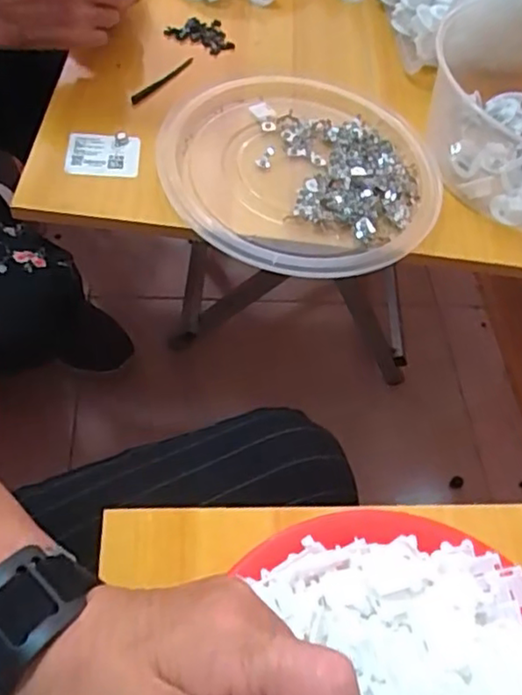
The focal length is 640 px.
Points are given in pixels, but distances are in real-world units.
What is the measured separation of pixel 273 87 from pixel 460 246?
0.743 feet

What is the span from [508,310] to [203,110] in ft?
2.327

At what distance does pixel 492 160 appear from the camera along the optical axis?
572mm

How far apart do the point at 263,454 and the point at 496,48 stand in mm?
459

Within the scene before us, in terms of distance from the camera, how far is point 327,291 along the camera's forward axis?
1.120 metres

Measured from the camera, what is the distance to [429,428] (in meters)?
1.059

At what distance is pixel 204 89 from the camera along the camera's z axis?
0.567 meters

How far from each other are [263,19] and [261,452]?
0.511 m

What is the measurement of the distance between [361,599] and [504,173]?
1.299 feet

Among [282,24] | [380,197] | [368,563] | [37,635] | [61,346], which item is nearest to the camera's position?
[37,635]

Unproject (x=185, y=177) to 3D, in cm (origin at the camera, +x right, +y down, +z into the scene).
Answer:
(-6.0, -13.7, 50.0)

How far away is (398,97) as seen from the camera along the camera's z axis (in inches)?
25.65

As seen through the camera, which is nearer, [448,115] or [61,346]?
[448,115]

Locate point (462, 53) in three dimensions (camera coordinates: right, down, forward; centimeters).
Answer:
(19.2, -28.1, 58.7)

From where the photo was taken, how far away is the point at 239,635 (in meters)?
0.228

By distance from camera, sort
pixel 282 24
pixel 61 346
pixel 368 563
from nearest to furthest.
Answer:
1. pixel 368 563
2. pixel 61 346
3. pixel 282 24

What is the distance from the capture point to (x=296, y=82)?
58.2cm

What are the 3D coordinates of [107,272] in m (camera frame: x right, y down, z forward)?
(-0.282, -0.141, 1.161)

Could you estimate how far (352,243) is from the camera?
50.6cm

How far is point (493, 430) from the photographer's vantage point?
103.9 cm

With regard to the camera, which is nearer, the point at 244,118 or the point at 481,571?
the point at 481,571

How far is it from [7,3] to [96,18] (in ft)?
0.237

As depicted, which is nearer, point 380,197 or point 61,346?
point 380,197
